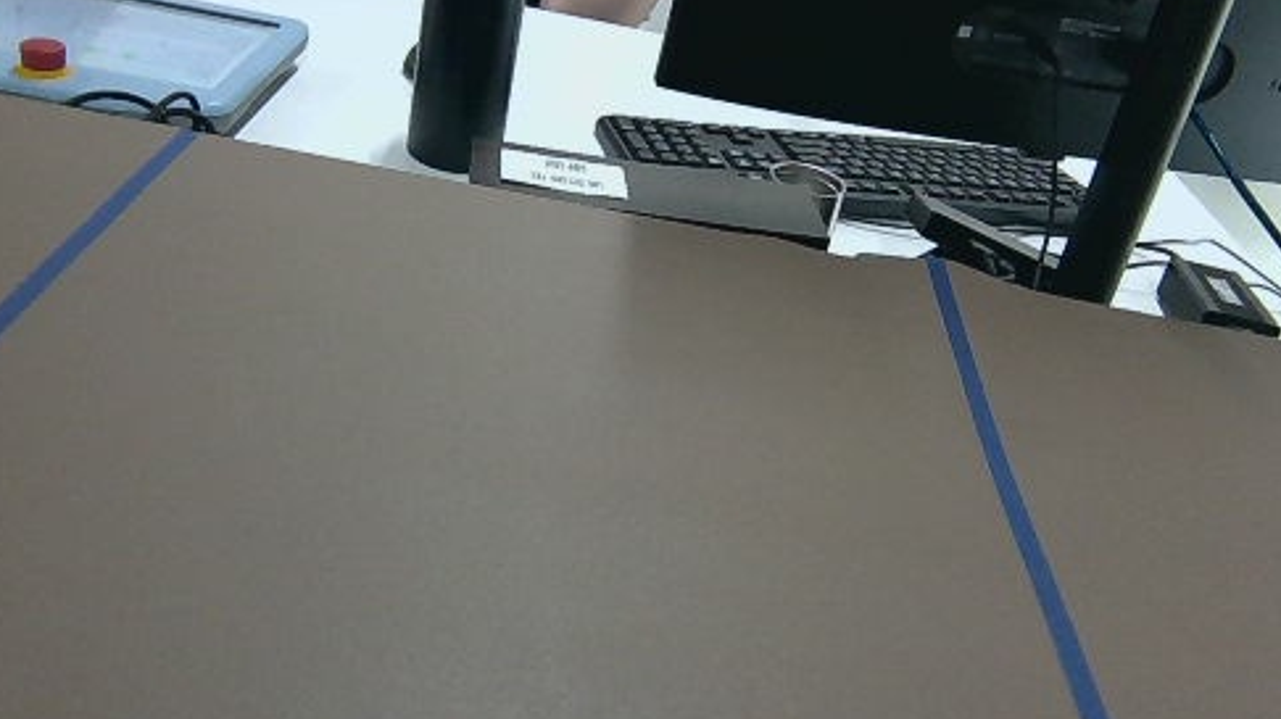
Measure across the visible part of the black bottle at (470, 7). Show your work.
Actual span ≈ 6.5 cm
Edge pixels: (425, 2), (519, 14)
Span in the image = √((519 − 425)² + (14 − 2)²) = 95 px
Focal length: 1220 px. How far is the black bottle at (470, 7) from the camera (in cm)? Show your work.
Distance = focal length × actual span ÷ span in the image = 1220 × 6.5 ÷ 95 = 83.5 cm
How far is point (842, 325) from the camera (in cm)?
58.6
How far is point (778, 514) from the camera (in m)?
0.448
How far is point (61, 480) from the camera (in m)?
0.390
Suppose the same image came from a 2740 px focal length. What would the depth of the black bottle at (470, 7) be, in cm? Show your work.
Distance = focal length × actual span ÷ span in the image = 2740 × 6.5 ÷ 95 = 187.5 cm
